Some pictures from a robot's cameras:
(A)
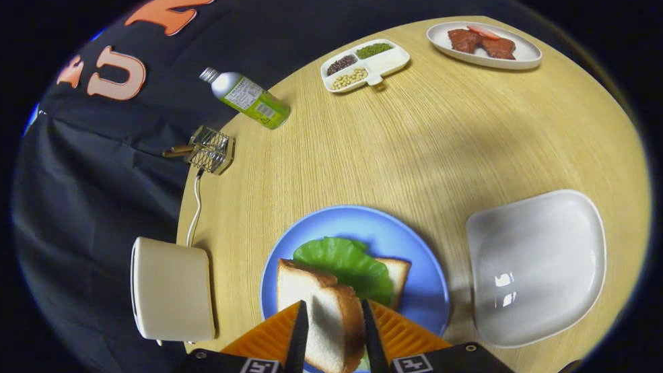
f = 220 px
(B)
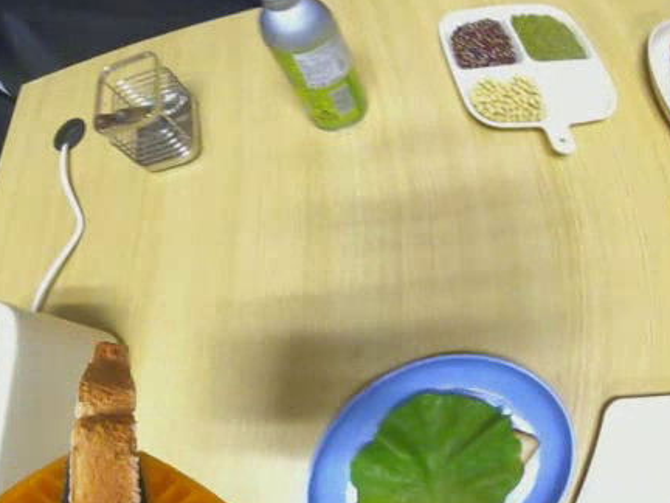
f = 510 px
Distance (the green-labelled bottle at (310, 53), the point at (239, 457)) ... 38.3 cm
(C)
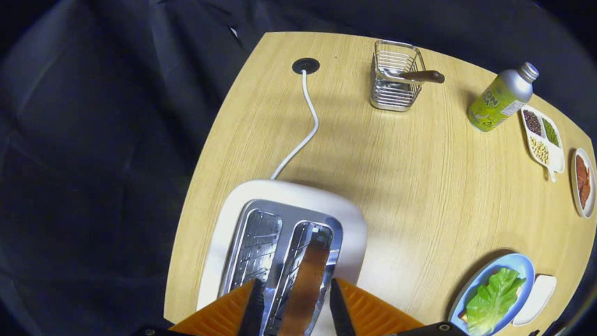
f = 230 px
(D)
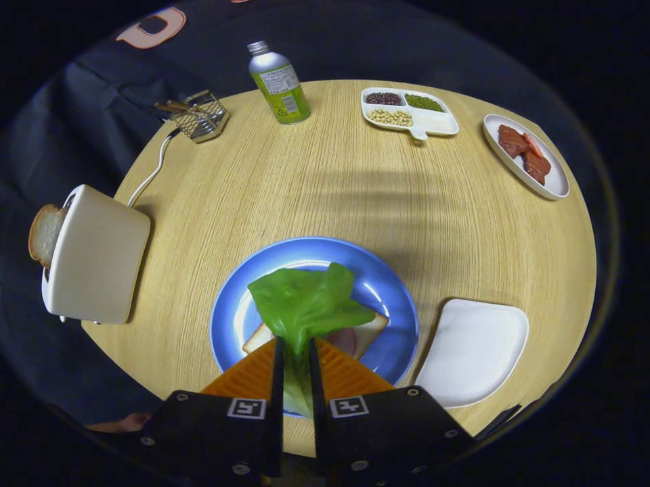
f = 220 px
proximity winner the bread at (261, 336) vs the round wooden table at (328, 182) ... The bread
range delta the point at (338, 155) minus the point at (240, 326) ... 7.6 cm
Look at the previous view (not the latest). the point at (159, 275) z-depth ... 57.0 cm
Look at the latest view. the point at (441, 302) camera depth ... 20.7 cm
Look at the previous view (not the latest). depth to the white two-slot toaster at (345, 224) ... 17.1 cm
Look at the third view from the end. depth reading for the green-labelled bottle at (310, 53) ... 37.6 cm
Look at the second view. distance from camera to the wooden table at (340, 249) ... 45.9 cm
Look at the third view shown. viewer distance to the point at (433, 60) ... 39.9 cm
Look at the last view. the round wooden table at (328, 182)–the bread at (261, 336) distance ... 22.7 cm
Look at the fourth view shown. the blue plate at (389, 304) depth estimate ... 20.1 cm
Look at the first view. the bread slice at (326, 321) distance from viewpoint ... 12.2 cm
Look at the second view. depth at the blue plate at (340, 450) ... 36.9 cm
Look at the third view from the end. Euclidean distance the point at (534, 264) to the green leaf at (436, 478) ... 20.1 cm
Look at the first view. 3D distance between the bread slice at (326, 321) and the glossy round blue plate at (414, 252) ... 9.7 cm
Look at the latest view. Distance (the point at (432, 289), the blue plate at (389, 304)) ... 5.7 cm
